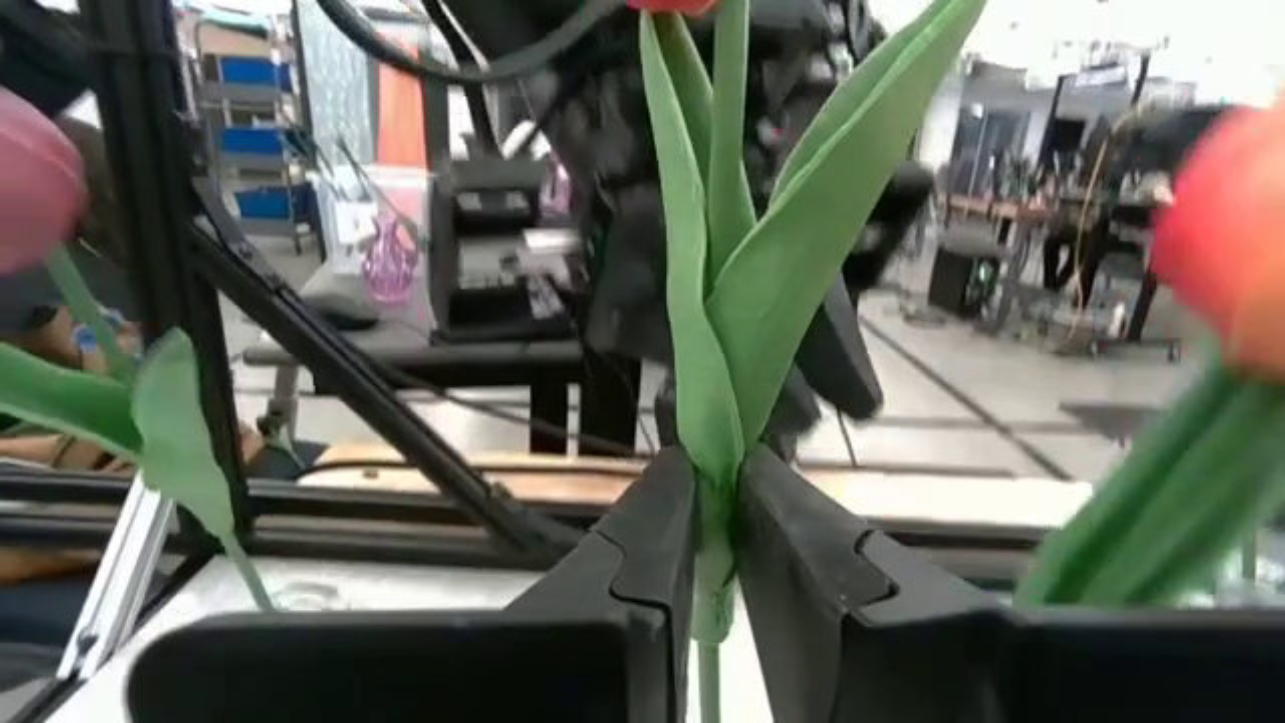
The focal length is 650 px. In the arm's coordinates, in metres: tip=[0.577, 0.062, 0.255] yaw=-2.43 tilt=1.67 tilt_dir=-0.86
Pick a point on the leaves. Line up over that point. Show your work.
Leaves: at (774, 264)
Spot straight below the gripper: (715, 475)
Error right in the image ≈ 0.008 m
Error up in the image ≈ 0.010 m
Image right, in the arm's axes = (cos(yaw), sin(yaw)) = (cos(-2.43), sin(-2.43)) = (-0.757, -0.653)
Image up, in the arm's axes = (-sin(yaw), cos(yaw)) = (0.653, -0.757)
Move = error right × image right + error up × image up = 0.008 × (-0.757, -0.653) + 0.010 × (0.653, -0.757) = (0.000, -0.013) m
New position = tip + move = (0.577, 0.062) + (0.000, -0.013) = (0.577, 0.049) m
Distance to move = √(0.000² + (-0.013)²) = 0.013 m
Lined up before moving (within 0.02 m)? 0.013 < 0.02, so yes
